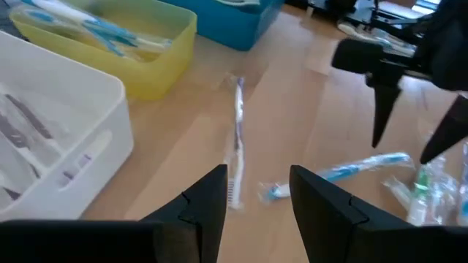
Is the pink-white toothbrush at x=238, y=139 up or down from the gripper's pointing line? down
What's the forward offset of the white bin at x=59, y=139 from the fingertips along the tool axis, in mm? 123 millimetres
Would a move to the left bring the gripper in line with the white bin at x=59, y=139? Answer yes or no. yes
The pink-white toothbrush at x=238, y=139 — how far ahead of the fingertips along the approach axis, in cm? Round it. 17 centimetres
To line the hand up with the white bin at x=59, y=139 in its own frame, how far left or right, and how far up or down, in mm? left 188 millimetres and down 30 millimetres
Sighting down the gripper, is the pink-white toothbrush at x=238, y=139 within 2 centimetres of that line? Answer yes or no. no
